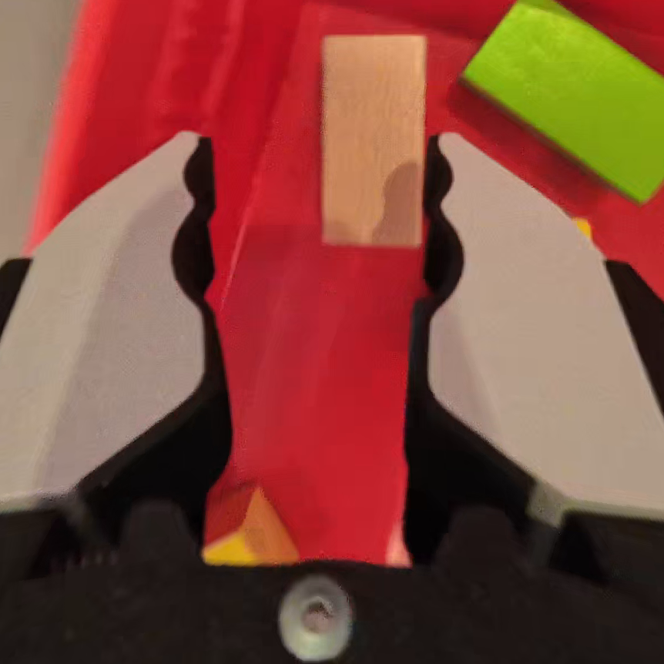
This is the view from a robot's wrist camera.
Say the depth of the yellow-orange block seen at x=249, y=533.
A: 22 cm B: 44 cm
A

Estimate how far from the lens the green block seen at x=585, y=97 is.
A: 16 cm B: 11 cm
A

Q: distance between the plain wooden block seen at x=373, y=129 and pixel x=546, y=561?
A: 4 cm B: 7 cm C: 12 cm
C

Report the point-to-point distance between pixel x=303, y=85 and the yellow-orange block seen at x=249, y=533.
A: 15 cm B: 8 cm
A

